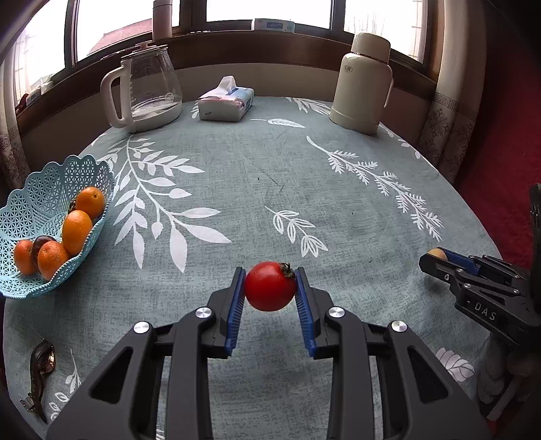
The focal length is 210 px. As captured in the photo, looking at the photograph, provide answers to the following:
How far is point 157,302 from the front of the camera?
138mm

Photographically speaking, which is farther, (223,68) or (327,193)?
(223,68)

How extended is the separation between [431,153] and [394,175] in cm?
72.8

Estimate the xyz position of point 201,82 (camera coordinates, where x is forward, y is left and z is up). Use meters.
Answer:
(0.506, 0.205, 0.422)

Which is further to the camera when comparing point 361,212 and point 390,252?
point 361,212

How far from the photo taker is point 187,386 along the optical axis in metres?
0.040

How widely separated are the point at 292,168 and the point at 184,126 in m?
0.249

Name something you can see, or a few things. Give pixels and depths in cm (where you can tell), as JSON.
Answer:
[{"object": "leaf-printed tablecloth", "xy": [270, 176], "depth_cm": 25.9}, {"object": "glass kettle", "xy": [148, 86]}, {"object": "light-blue lattice basket", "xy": [40, 193]}, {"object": "red round fruit", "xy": [270, 286], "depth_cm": 10.3}, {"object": "wristwatch", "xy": [40, 369]}, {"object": "tissue pack", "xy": [225, 102], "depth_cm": 35.4}]

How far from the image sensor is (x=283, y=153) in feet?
0.982

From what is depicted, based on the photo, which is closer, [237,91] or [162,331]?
[162,331]

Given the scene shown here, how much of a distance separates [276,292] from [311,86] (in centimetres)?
68.8

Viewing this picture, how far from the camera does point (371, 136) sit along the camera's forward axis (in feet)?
1.324

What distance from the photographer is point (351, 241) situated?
0.651 feet

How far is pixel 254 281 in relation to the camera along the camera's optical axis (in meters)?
0.105

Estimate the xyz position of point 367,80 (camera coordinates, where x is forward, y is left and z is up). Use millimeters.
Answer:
(323, -206, 295)

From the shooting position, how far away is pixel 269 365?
0.377ft

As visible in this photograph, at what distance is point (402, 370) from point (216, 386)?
4.55 inches

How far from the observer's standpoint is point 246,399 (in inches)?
3.87
